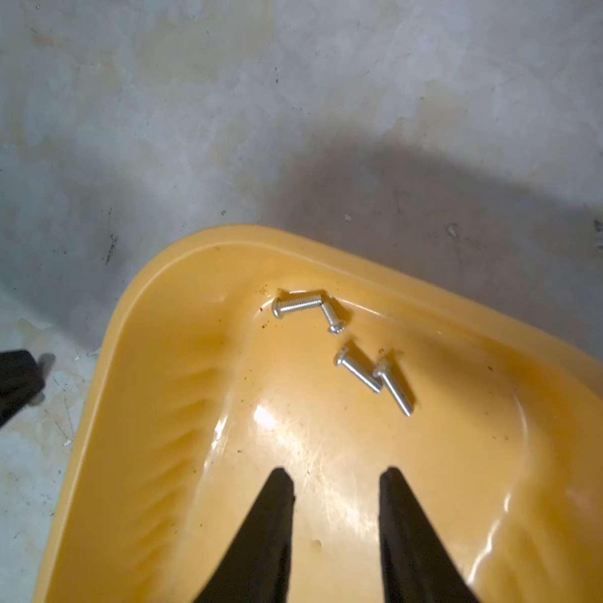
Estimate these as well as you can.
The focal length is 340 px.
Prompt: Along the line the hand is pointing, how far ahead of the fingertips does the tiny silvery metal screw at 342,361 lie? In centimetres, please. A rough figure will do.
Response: 6 centimetres.

